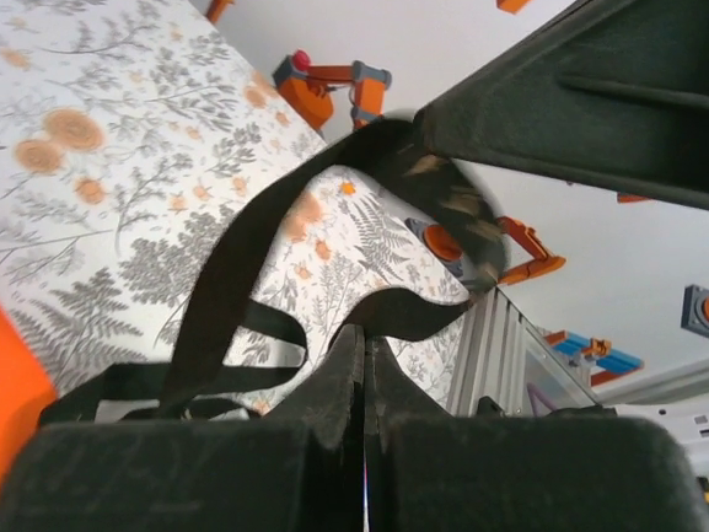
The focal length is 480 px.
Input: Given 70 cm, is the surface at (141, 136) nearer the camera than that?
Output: yep
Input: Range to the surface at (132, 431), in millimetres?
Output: about 33 mm
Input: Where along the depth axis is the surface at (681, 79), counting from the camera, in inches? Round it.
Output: about 4 in
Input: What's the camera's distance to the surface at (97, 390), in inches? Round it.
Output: about 10 in
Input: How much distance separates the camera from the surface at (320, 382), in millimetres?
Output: about 98 mm
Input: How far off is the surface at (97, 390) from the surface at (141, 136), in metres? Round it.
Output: about 0.24 m
